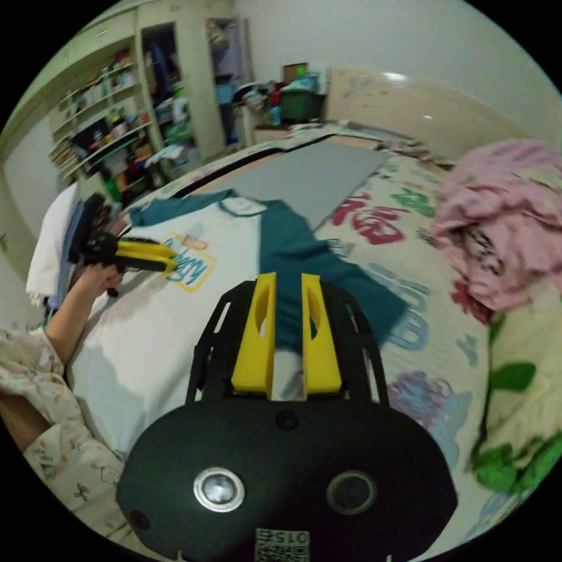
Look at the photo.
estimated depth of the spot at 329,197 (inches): 32.3
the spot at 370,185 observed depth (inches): 35.6
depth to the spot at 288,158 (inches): 49.7
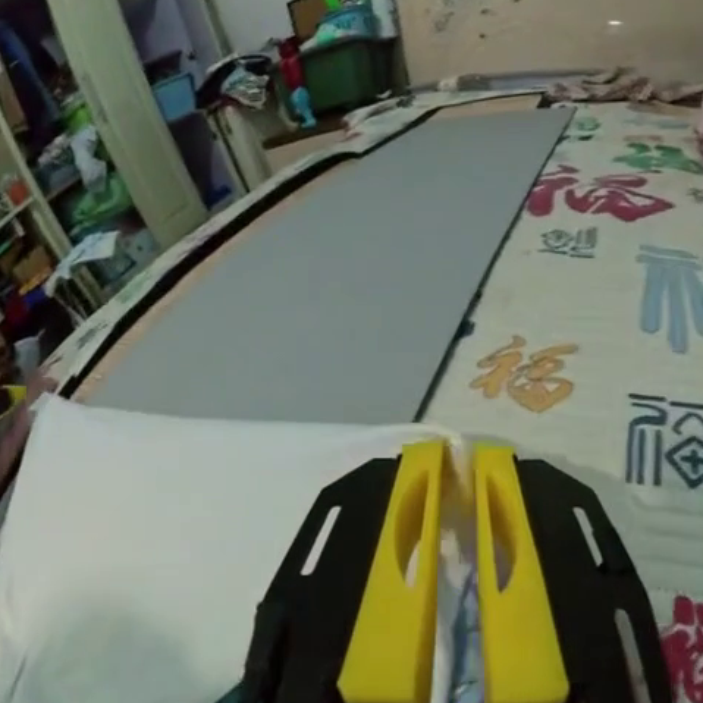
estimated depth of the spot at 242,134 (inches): 147.6
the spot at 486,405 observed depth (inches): 16.8
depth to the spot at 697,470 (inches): 10.8
